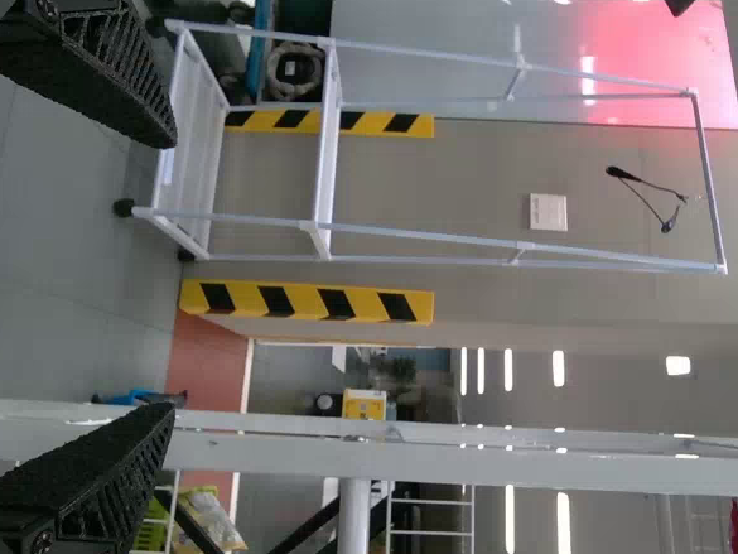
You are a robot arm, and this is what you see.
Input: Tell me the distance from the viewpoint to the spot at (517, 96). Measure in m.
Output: 1.702
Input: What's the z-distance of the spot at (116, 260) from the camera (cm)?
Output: 123.5
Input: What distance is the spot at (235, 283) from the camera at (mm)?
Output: 1551
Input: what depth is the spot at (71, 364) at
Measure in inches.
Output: 43.1
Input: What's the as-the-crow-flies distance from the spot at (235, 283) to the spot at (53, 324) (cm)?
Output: 57.6
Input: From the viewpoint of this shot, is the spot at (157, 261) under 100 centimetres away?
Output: no
